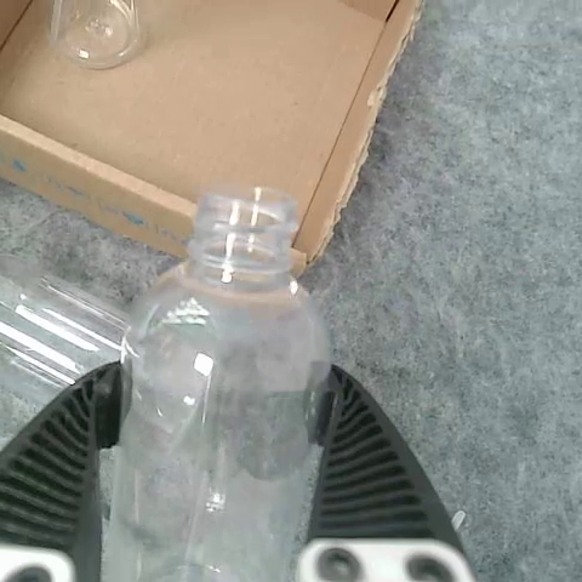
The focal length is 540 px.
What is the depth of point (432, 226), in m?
0.264
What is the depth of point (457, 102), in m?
0.287
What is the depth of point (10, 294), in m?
0.230
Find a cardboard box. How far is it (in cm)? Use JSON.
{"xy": [250, 91], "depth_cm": 25.7}
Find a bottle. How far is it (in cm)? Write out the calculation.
Location: (226, 352)
Edges: (126, 380), (319, 395)
Span in pixels = sqrt((319 - 126)^2 + (395 - 380)^2) = 194 px
True span: about 4.7 cm
Distance from the camera = focal length * true span / span in pixels = 540 * 4.7 / 194 = 13.1 cm
